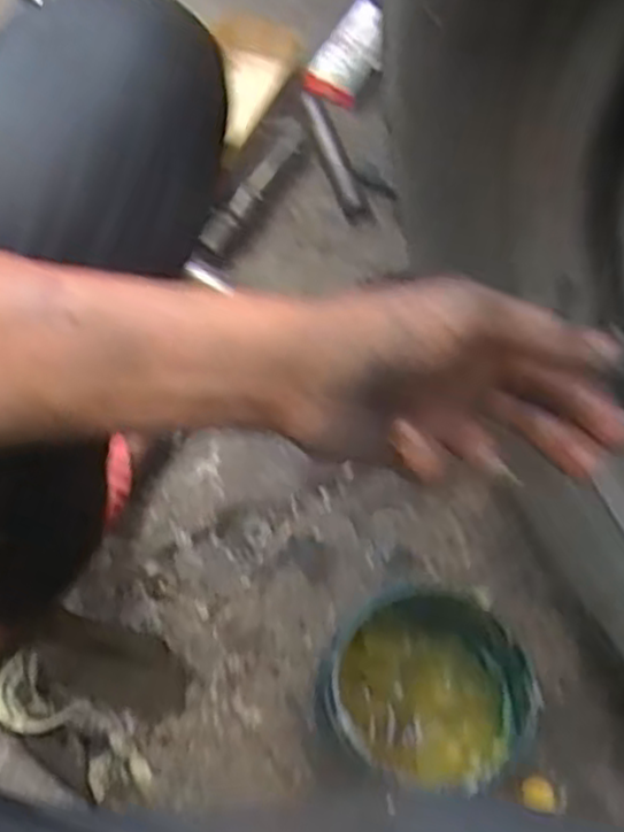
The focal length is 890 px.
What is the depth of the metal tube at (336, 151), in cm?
95.4
